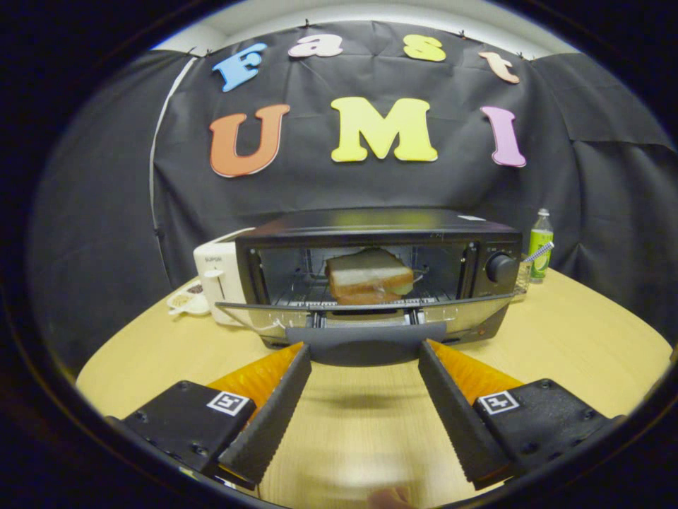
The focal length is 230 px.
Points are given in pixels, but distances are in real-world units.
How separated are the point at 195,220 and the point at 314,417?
0.779m

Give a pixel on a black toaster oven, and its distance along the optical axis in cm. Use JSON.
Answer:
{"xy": [376, 233], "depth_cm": 21.5}

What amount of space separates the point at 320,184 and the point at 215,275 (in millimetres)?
478

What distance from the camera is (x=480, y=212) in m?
0.653

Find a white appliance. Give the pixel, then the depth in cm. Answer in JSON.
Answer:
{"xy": [217, 279], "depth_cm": 32.0}

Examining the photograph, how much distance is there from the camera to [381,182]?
0.663 metres

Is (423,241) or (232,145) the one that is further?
(232,145)

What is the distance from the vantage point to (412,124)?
63.7 cm

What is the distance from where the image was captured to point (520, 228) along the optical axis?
64.8 centimetres

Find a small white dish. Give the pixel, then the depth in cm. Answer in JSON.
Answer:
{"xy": [188, 300], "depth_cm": 40.4}

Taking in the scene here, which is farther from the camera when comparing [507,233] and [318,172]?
[318,172]

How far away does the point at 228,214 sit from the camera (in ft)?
2.281

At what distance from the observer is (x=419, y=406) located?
16.8cm

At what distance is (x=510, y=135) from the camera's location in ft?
1.919

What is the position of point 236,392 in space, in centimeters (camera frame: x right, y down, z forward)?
(-4.9, 7.0, 7.9)

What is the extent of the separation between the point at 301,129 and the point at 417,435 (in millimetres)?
864

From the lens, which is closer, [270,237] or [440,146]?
[270,237]

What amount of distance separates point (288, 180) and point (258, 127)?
28.0 centimetres

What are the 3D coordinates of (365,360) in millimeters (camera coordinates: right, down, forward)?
(16, 80, 138)

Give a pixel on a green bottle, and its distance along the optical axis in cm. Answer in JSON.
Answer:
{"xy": [537, 240], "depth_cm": 38.9}

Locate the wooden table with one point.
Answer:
[566,339]

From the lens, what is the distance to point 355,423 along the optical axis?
0.512 feet
